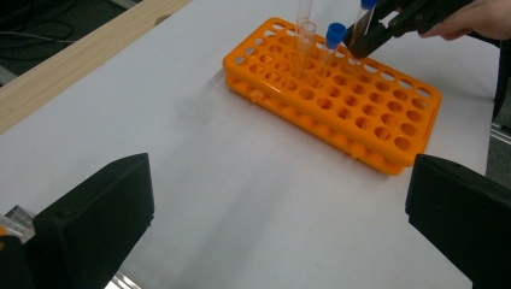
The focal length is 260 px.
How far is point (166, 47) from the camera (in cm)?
38.8
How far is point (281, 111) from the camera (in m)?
0.313
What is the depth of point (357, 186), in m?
0.291
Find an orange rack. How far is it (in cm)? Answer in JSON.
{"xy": [368, 110], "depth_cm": 29.7}
